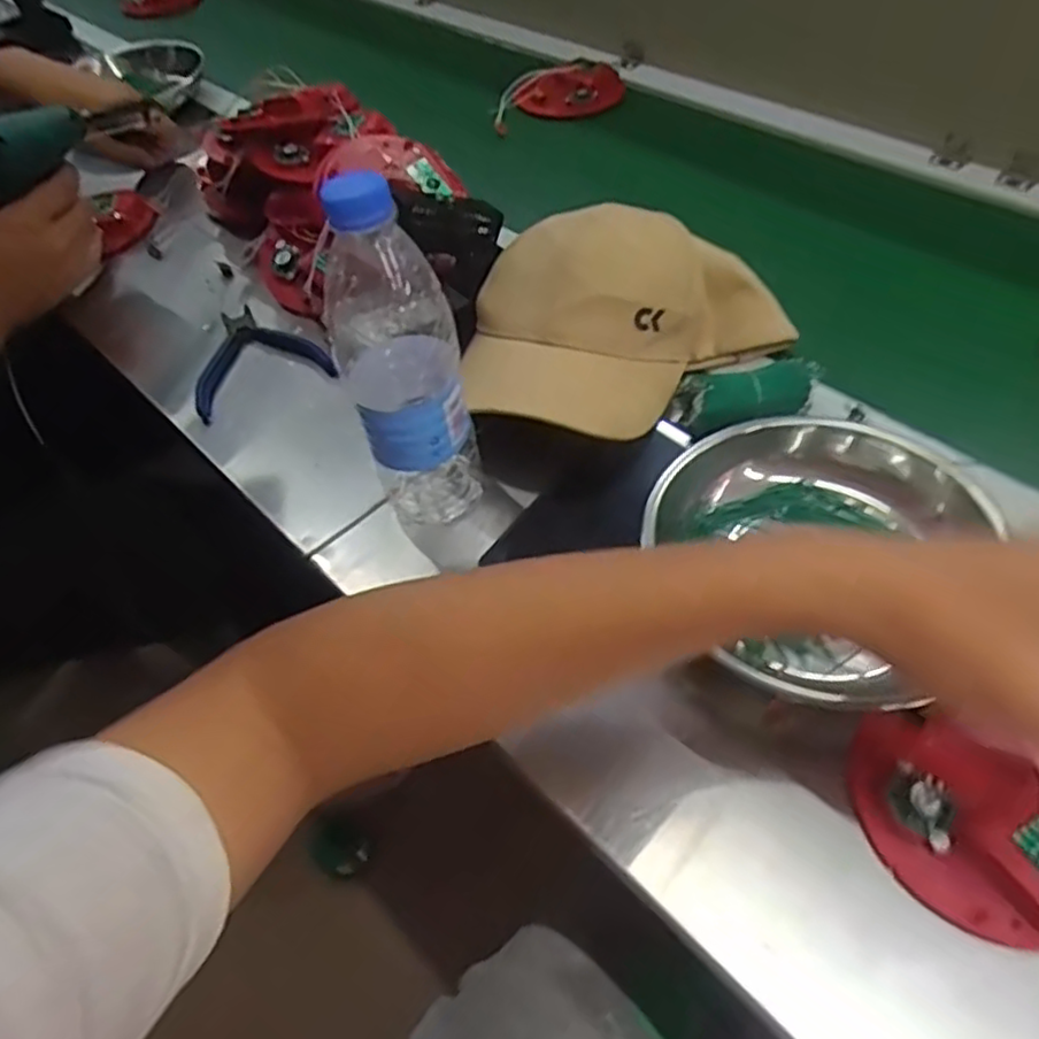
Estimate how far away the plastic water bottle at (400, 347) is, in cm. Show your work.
Opposite edges: (338, 174), (455, 519)
True size ≈ 20.7 cm
Size in pixels = √((455 - 338)² + (519 - 174)²) = 364 px
Focal length ≈ 760 px
Distance from the camera = focal length · true size / size in pixels = 760 · 20.7 / 364 = 43.2 cm
